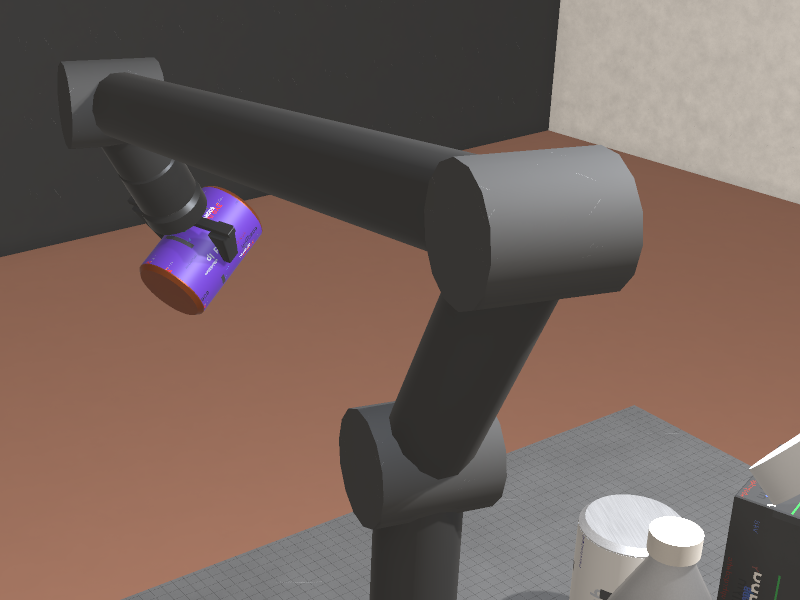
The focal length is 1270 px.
Question: Find the depth of the can @ x=196, y=258. Round it.
Answer: ~4 ft

Question: In terms of distance from the camera, by what margin does point x=25, y=488 exceed point x=638, y=514? Round it.
Answer: ~6 ft

Question: is point x=364, y=197 further away than 3 ft from cam
True or false?
Answer: false

Question: Compute the depth of point x=29, y=58 in camera coordinates. Round it.
Answer: ~12 ft

